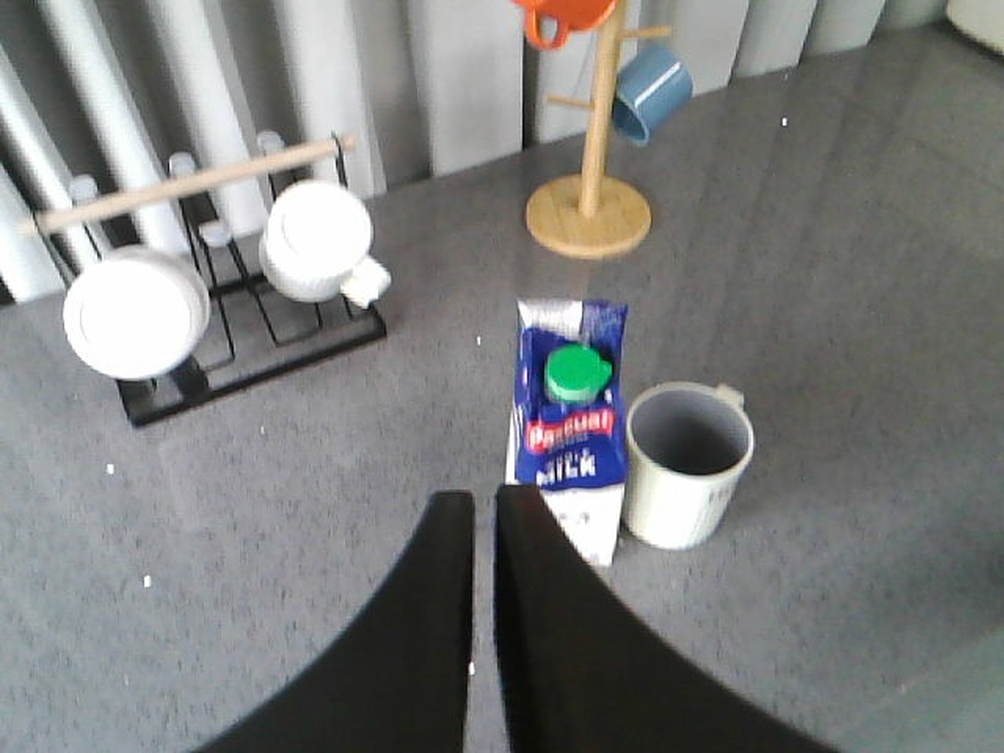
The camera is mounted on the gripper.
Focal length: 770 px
Does the width of the green cap at (576, 372) exceed 60 mm?

no

